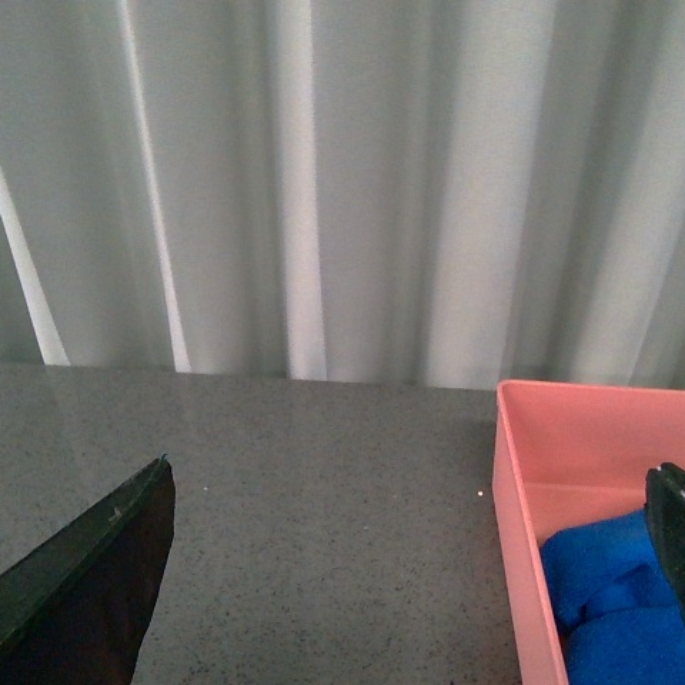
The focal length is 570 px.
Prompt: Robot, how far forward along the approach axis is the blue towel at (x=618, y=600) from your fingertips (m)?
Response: 0.142 m

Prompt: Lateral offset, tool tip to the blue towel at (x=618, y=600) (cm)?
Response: 15.1 cm to the right

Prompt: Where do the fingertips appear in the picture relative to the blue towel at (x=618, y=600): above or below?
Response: above

